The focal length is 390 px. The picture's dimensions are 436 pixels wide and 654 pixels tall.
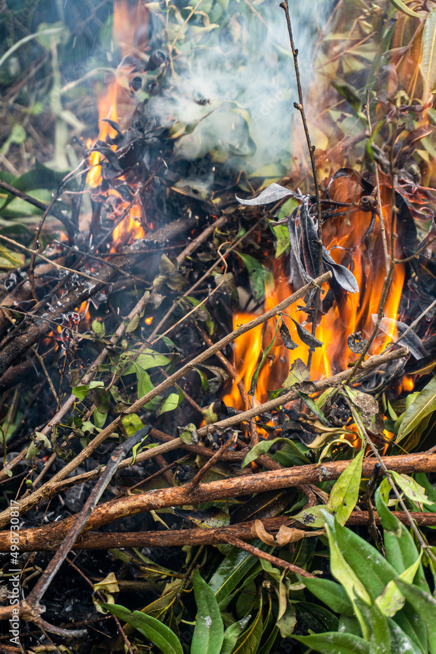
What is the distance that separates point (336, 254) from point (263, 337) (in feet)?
1.13

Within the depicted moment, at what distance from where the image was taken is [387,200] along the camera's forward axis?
3.77ft

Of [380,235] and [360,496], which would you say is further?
[380,235]

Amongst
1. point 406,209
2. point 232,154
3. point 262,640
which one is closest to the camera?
point 262,640

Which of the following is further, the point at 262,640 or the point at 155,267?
the point at 155,267

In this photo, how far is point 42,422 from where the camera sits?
136cm

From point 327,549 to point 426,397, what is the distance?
0.44 metres

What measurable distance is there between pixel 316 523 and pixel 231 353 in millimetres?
576

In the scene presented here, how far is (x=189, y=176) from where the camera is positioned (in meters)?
1.32

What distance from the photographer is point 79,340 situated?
1.30m

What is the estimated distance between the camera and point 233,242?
1.29 metres

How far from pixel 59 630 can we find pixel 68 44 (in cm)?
214

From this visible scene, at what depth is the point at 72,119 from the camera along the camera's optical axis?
5.59 ft

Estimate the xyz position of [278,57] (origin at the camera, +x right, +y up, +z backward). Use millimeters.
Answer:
(210, 940, -1355)

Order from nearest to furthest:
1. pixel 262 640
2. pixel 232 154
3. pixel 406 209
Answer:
pixel 262 640
pixel 406 209
pixel 232 154

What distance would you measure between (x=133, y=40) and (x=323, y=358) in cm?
152

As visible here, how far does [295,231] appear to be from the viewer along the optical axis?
39.7 inches

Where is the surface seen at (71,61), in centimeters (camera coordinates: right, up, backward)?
(-66, 120, -176)

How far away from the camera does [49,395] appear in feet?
4.59

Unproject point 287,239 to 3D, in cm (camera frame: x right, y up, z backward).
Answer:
(21, 26, -116)

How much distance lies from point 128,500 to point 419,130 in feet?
3.98

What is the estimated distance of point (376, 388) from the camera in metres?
1.02

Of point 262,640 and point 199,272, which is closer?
point 262,640
